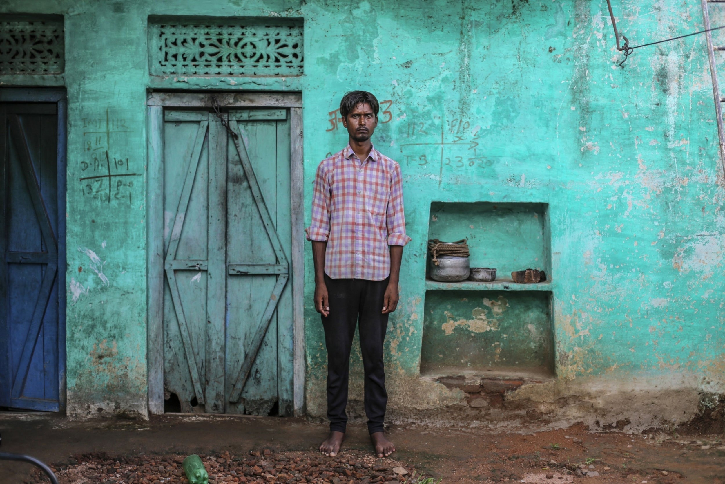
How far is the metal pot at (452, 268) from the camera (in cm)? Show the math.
Opposite edges: (429, 268), (469, 268)
True size ≈ 26.9 cm
Apparent size = 469 - 429 = 40 px
Focal length ≈ 620 px
Depth = focal length * true size / apparent size = 620 * 26.9 / 40 = 416.9 cm
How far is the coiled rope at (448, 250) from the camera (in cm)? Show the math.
Opposite edges: (428, 249), (466, 240)
True size ≈ 27.2 cm
Apparent size = sqrt((466 - 428)^2 + (249 - 240)^2) = 39 px
Depth = focal length * true size / apparent size = 620 * 27.2 / 39 = 432.4 cm
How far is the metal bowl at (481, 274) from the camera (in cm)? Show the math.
Opposite edges: (469, 274), (496, 274)
True size ≈ 18.4 cm
Apparent size = 496 - 469 = 27 px
Depth = focal length * true size / apparent size = 620 * 18.4 / 27 = 422.5 cm
